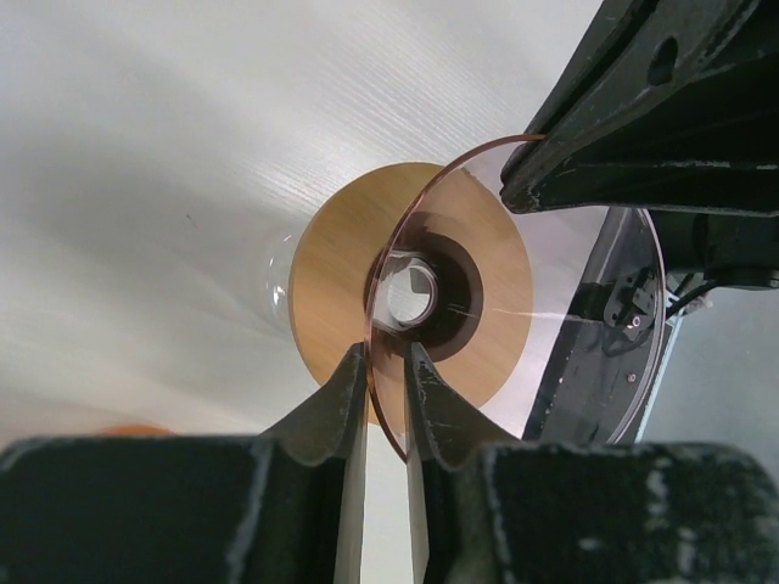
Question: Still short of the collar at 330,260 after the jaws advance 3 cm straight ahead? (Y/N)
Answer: Y

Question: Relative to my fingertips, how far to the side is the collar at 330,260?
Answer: 2.4 cm left

